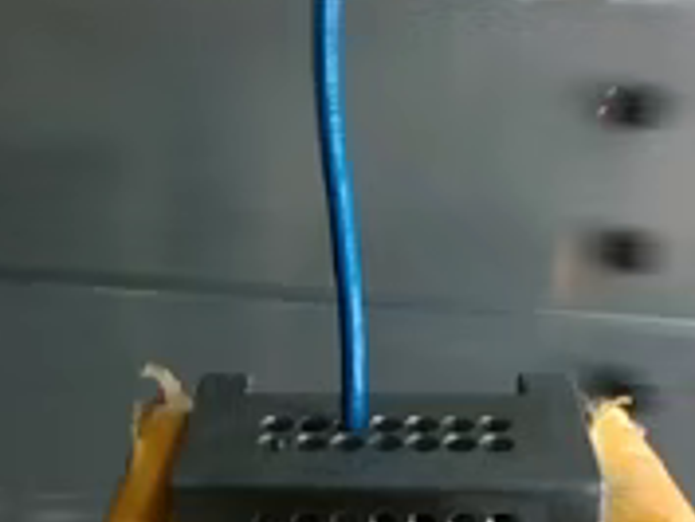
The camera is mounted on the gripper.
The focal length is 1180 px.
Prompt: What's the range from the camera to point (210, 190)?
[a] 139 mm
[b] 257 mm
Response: b

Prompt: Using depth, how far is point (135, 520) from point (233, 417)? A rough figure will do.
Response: 14 mm

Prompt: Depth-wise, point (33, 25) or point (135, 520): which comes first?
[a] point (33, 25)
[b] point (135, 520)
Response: b

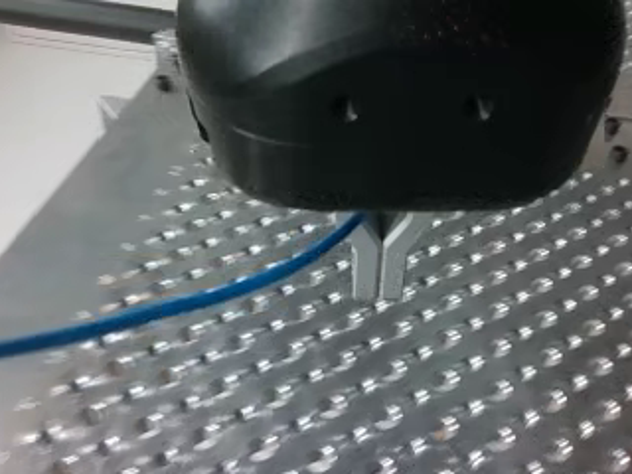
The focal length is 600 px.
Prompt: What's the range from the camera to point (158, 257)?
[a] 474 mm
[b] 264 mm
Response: b

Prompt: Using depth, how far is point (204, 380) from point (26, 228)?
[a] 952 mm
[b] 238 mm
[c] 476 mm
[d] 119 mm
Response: d

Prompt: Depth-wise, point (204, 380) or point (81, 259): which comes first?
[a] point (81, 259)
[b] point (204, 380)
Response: b

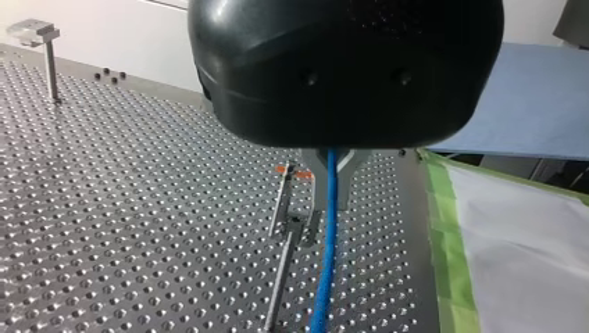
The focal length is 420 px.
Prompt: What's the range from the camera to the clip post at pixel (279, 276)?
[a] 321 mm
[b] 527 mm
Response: a

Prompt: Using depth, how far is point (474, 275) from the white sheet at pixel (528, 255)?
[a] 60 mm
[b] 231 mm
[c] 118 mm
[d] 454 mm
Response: c

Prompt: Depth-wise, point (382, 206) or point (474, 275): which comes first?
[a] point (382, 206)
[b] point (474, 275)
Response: b

